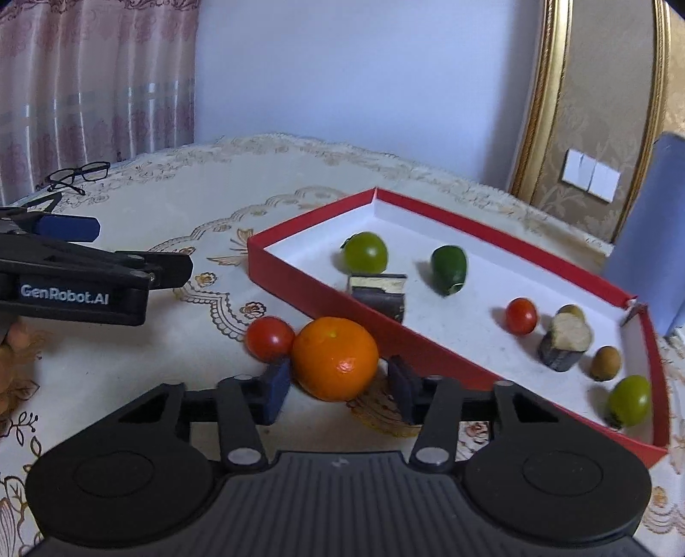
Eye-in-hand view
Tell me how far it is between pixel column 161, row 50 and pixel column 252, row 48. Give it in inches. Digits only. 15.1
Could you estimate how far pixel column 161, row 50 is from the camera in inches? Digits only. 33.0
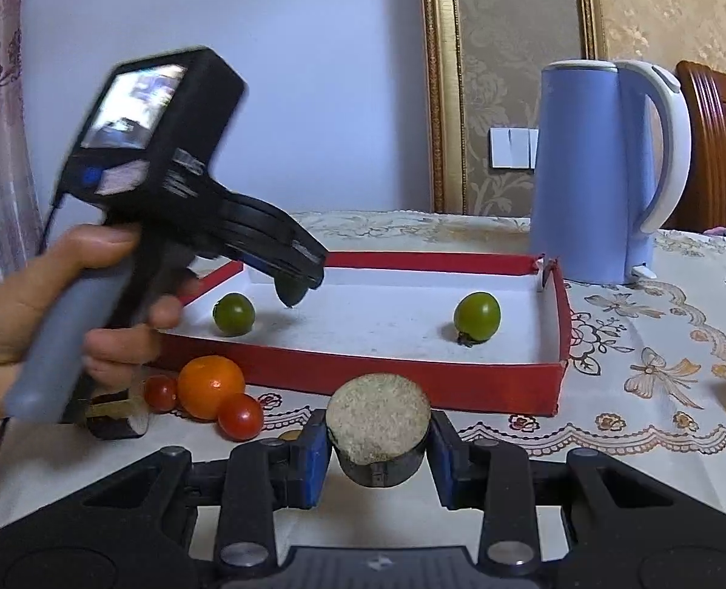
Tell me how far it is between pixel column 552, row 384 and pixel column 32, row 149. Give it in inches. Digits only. 60.9
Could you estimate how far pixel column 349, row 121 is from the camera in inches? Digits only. 40.7
